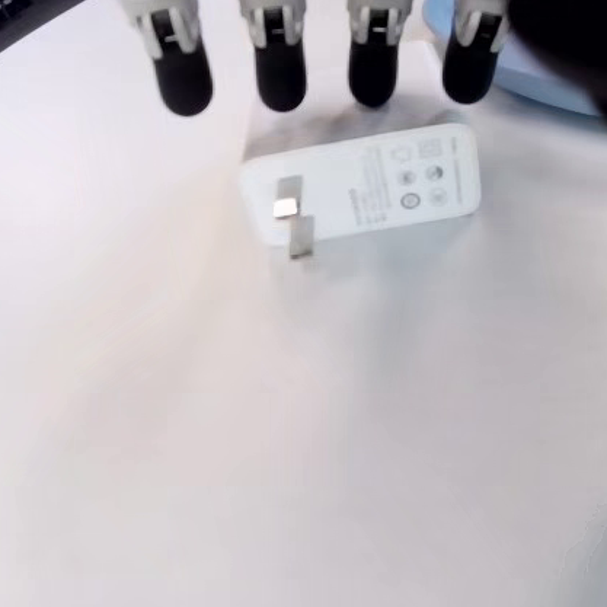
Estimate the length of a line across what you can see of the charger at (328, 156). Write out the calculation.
Real span ≈ 6.2 cm
Edge pixels: (241, 178), (464, 122)
Span in the image = √((464 - 241)² + (178 - 122)²) = 230 px
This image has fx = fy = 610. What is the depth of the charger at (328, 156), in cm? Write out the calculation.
Depth = focal length × real span / span in the image = 610 × 6.2 / 230 = 16.4 cm
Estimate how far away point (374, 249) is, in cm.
17.0
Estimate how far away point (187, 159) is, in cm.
23.3
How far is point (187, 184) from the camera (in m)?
0.219
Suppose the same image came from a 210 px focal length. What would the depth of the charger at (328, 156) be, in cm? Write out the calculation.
Depth = focal length × real span / span in the image = 210 × 6.2 / 230 = 5.7 cm
